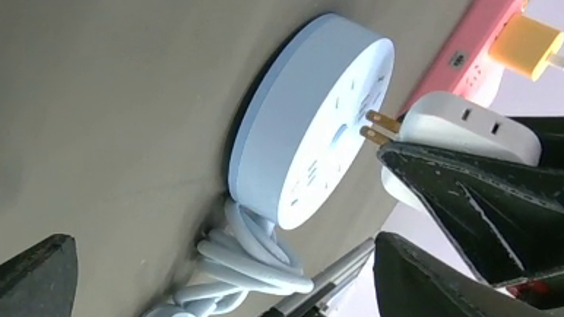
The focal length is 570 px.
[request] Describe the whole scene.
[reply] A black gripper holds a white plug with metal prongs close to a round, pale outlet unit on a greyish-brown surface. A pale cord lies bundled beside the round unit. In the upper right corner there is a pink object with a yellow piece attached to it.
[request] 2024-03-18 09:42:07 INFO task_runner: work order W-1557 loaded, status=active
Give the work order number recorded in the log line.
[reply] W-1557
[request] Report the distance the white plug seen at [460, 126] lies ahead of the fingertips along the gripper's heading.
[reply] 8.2 centimeters
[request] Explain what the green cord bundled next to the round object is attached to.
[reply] The bundled cord is white or pale blue rather than green, and it appears to be attached to the round object.
[request] From where this photo was taken, how far away is the yellow adapter seen at [528, 46]?
[reply] 47.7 centimeters
[request] How much left-right adjustment before the fingers are lined up with the yellow adapter seen at [528, 46]?
[reply] Right 25.6 centimeters
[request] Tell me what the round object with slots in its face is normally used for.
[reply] It is normally used as a power strip, giving several electrical devices a place to plug in.
[request] is it lined up with the white plug seen at [460, 126] within 5 centimeters or not
(Y/N)
[reply] N
